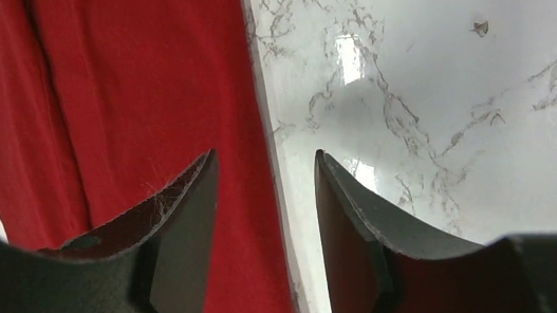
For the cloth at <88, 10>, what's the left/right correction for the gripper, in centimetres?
8.9 centimetres left
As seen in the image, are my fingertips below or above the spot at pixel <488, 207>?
above
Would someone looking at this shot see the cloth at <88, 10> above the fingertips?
yes
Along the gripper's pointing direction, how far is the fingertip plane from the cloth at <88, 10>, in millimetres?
~90 millimetres
